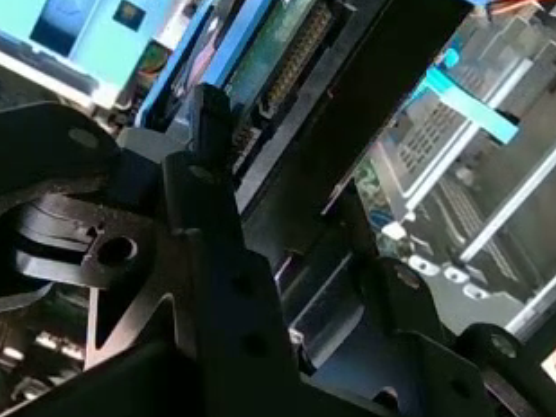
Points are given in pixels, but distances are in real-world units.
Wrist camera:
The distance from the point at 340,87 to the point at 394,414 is 65 millimeters.
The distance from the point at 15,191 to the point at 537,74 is 441 millimeters.
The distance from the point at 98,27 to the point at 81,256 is 182 millimeters.
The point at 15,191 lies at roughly 92 millimeters from the camera.
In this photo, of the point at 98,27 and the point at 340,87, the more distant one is the point at 98,27.
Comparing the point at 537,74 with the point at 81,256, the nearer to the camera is the point at 81,256.
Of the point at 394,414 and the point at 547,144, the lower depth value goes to the point at 394,414.
